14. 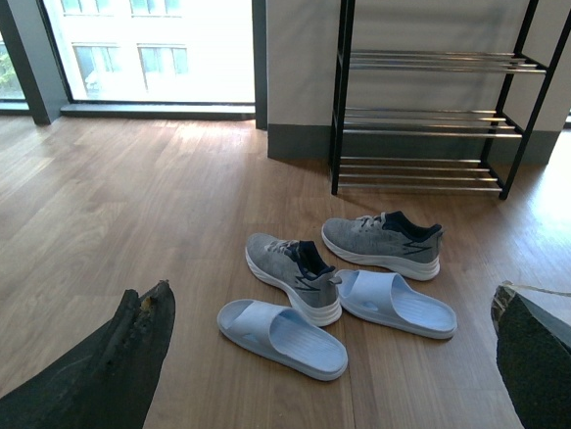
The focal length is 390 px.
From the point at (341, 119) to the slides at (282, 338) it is 24 in.
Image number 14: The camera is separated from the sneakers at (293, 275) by 29 in.
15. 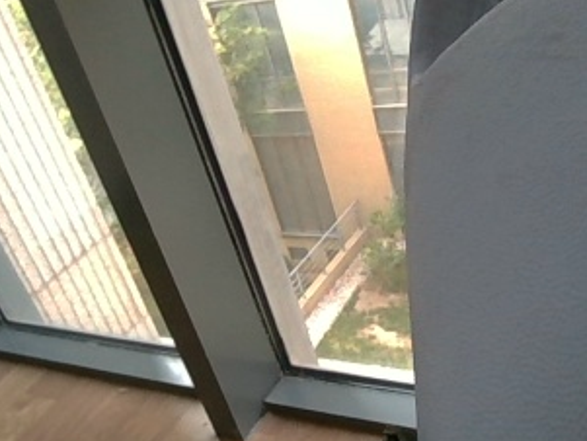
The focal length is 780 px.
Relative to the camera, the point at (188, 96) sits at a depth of 43 in.
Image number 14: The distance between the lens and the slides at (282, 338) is 25 in.
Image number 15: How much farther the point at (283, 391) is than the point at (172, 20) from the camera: 13 in.
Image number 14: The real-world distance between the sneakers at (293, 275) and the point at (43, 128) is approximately 55 in.
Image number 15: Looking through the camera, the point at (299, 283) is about 50 in away.
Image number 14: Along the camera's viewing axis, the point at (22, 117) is 68 in out.
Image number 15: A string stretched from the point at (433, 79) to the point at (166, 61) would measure 40 in.
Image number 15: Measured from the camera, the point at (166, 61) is 42 in away.
